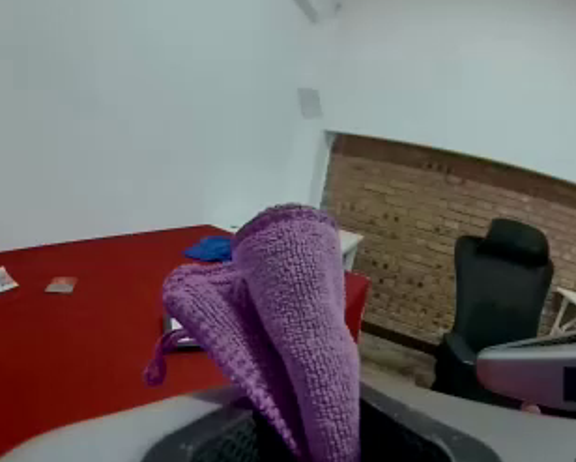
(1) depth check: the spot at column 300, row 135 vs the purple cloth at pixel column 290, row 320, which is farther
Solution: The spot at column 300, row 135.
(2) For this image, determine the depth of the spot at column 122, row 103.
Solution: 0.85 meters.
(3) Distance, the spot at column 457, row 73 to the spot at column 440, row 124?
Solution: 0.39 meters.
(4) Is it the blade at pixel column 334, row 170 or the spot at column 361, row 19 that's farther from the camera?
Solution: Can't see any blade.
